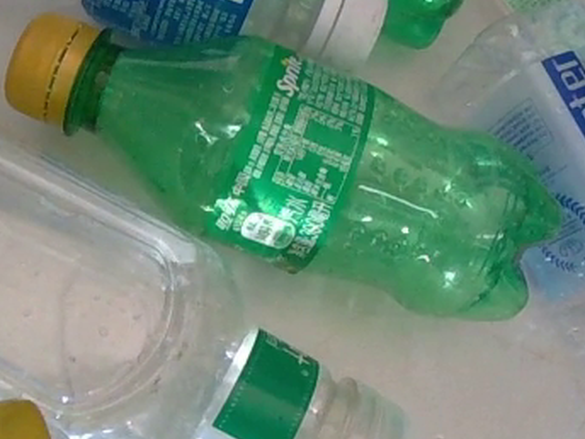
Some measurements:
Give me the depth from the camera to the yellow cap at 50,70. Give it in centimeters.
18.0 cm.
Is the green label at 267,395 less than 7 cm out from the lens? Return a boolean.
False
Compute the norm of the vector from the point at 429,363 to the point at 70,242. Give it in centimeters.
12.9 cm.
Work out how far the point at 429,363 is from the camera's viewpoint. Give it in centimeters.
22.9 cm.
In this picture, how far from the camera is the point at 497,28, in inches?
8.8 in.
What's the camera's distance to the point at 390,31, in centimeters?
24.6 cm.
